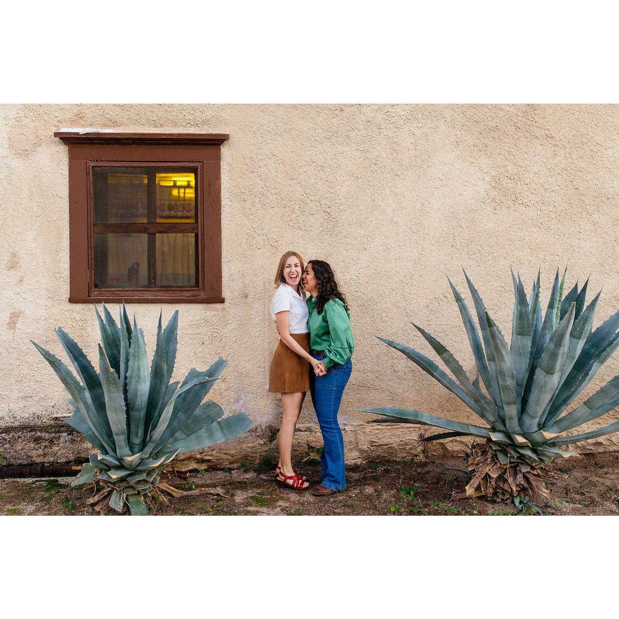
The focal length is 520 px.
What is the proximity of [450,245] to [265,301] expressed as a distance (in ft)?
4.80

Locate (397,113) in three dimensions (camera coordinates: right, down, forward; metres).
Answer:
(0.66, -1.46, 3.91)

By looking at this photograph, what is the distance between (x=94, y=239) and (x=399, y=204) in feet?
7.51

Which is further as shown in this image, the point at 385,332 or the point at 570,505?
the point at 385,332

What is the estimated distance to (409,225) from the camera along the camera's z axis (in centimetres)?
396

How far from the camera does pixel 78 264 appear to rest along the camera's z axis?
12.5 ft

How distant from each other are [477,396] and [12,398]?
128 inches

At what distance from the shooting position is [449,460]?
4023 mm

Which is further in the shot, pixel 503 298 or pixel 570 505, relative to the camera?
pixel 503 298

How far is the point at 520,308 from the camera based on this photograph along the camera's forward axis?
306 cm

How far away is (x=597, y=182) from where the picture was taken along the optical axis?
13.1 feet

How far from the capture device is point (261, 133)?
3.89 meters

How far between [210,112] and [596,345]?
3.05m

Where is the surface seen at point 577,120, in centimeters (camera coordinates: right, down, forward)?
(202, -143, 395)

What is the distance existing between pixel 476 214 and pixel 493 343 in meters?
1.38

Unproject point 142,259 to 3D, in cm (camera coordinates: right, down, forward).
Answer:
(-125, -38, 394)

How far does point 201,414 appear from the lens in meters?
3.22

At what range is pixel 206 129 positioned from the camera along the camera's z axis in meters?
3.85

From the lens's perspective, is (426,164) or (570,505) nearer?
(570,505)

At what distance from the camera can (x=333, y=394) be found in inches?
133

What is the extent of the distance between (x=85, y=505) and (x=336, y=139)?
3005mm
